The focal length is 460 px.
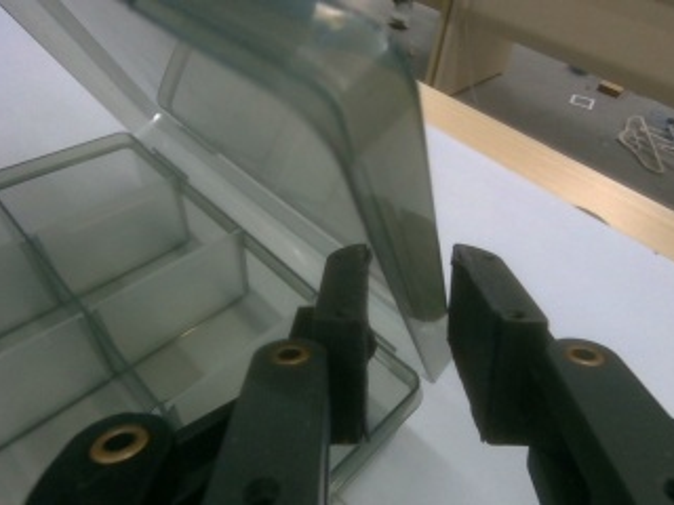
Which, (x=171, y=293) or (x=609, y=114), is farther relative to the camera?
(x=609, y=114)

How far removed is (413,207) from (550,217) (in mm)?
242

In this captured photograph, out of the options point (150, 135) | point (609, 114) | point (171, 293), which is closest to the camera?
point (171, 293)

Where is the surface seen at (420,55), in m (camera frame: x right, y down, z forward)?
(0.397, -0.935, 2.149)

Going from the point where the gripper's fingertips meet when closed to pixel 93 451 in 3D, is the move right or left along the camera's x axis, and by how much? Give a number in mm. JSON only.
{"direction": "left", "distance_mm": 45}

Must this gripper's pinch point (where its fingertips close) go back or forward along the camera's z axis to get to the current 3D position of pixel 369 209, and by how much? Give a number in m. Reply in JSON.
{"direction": "back", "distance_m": 0.035}

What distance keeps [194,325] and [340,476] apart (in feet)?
0.366

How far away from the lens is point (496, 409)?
78mm

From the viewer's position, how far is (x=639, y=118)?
6.172 feet

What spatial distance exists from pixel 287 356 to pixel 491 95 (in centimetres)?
210.1

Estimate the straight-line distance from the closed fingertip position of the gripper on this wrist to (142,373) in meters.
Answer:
0.129

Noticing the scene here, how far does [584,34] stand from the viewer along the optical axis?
1.384 meters

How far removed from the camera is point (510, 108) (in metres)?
1.874

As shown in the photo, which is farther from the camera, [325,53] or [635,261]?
[635,261]

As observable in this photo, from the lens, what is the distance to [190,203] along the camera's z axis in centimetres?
21.6

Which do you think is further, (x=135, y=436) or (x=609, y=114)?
(x=609, y=114)

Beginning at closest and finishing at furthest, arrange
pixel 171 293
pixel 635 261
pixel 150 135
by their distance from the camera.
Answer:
pixel 171 293 < pixel 150 135 < pixel 635 261

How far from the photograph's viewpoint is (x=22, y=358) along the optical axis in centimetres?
15.1

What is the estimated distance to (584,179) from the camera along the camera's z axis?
1.186 feet

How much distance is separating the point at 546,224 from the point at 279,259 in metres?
0.184

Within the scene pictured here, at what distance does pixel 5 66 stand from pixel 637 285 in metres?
0.461

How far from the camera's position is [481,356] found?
0.081 meters

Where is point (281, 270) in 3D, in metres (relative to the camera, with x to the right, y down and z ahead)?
(-0.022, 0.007, 0.187)

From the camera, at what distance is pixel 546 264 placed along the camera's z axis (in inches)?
10.08

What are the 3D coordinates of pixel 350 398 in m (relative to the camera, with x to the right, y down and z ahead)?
(0.002, 0.024, 0.075)

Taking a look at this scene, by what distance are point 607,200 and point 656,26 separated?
4.227 feet

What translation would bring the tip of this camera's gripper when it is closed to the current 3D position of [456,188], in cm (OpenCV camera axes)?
(6.3, -4.9, 18.9)
